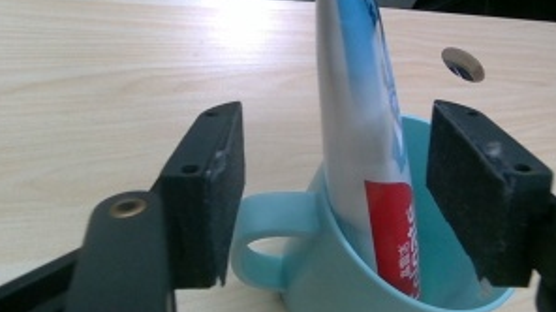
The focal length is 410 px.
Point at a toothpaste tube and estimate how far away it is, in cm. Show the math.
Position in the image: (367, 160)
Endpoints: (319, 96), (394, 87)
Span in pixels = sqrt((394 - 319)^2 + (96 - 87)^2) = 76 px
Actual span: about 2.2 cm
Depth = focal length * actual span / span in pixels = 410 * 2.2 / 76 = 11.9 cm
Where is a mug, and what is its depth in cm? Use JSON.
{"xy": [339, 297], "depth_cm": 15.6}
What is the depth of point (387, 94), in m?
0.117
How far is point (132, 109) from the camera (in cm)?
26.6
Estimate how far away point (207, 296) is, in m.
0.207
